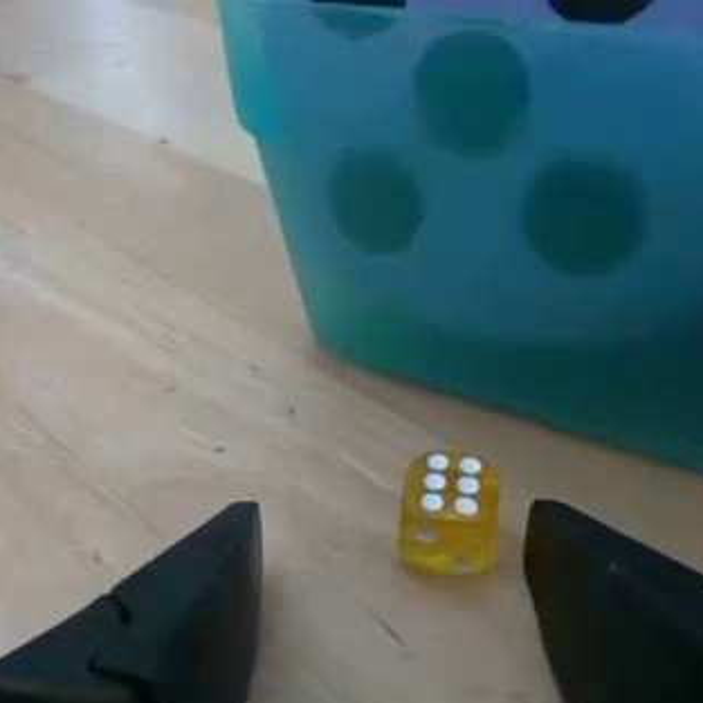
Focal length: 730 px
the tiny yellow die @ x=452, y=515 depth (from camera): 10.1 cm
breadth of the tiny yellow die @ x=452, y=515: 1.3 cm
